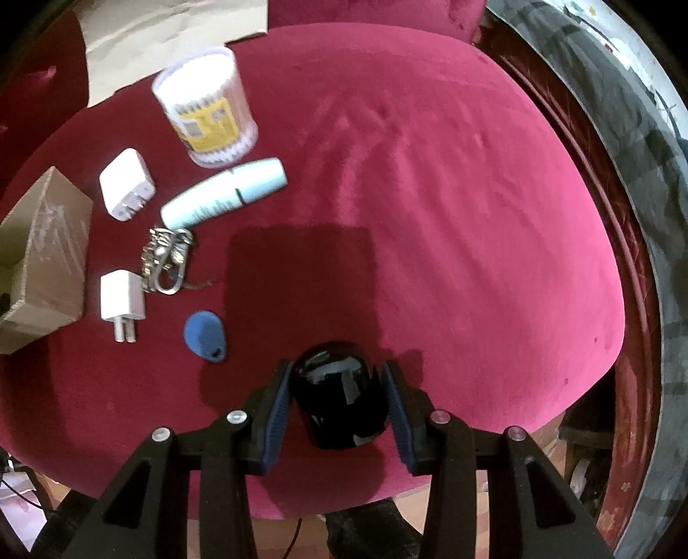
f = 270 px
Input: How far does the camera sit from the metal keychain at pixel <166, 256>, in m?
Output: 0.145 m
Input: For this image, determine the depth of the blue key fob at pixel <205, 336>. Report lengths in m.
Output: 0.140 m
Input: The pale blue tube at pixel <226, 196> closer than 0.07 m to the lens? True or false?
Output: False
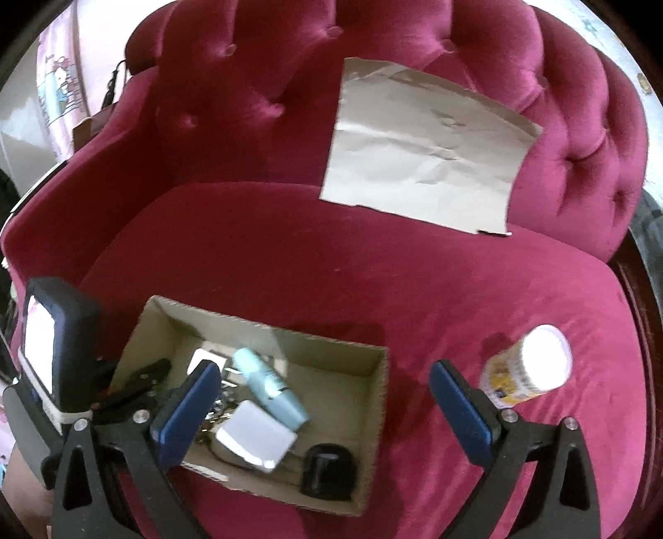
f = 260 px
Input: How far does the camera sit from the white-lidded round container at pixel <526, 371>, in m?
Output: 0.142 m
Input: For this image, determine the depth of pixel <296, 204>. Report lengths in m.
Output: 0.369 m
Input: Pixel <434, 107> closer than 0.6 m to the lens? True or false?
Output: True
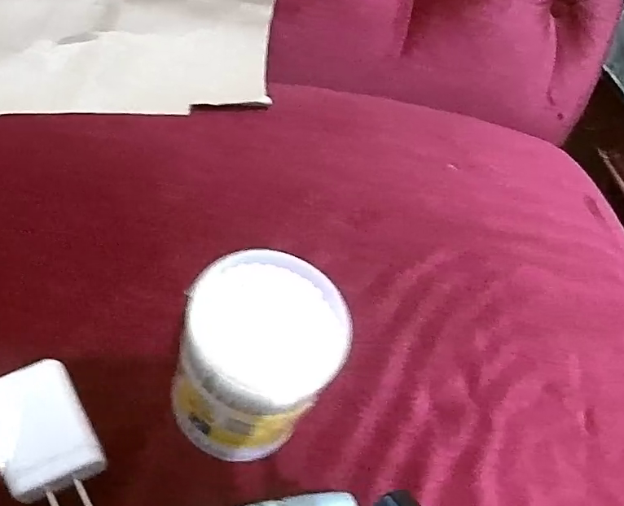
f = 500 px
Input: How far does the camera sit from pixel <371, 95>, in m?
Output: 0.447 m
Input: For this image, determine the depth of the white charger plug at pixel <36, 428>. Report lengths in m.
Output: 0.165 m
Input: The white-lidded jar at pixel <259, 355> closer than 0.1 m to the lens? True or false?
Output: False
